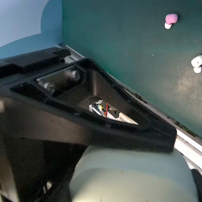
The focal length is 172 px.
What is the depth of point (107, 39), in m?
0.45
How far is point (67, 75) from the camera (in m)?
0.11
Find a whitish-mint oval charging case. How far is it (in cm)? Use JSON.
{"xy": [134, 193], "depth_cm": 7.3}
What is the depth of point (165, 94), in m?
0.34
